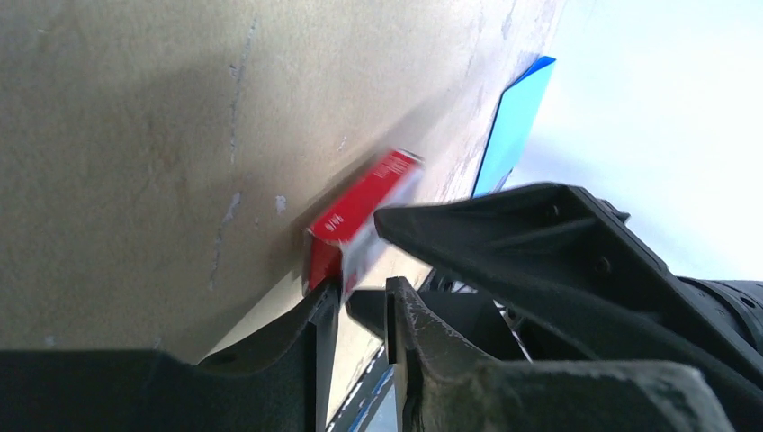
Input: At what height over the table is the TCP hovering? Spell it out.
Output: Three centimetres
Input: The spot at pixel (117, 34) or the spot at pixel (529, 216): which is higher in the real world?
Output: The spot at pixel (529, 216)
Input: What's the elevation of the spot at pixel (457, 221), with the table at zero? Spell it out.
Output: Five centimetres
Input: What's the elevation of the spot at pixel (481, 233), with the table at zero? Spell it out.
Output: Six centimetres
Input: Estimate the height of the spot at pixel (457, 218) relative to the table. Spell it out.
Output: Five centimetres
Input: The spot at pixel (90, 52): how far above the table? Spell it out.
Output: Zero centimetres
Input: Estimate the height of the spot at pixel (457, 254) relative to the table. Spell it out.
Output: Six centimetres
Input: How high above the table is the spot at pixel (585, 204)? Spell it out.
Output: Nine centimetres
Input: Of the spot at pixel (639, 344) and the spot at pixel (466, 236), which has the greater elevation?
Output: The spot at pixel (639, 344)
